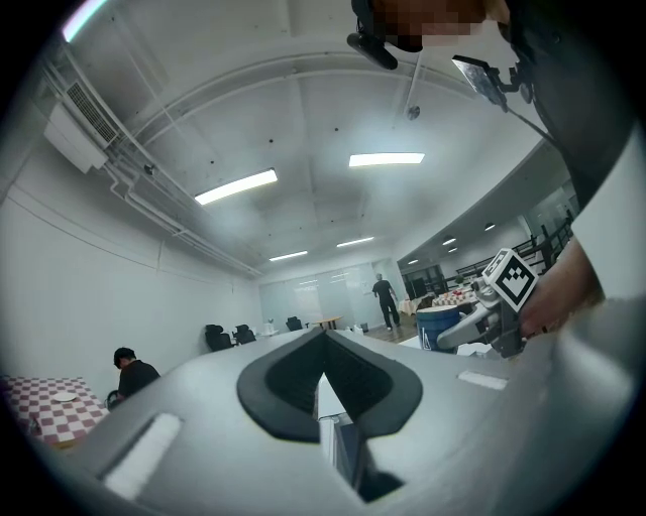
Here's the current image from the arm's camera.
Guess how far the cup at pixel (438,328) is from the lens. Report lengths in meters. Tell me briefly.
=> Estimated at 0.18 metres.
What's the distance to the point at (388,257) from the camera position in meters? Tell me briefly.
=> Approximately 5.97 metres.
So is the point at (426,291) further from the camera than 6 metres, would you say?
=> no
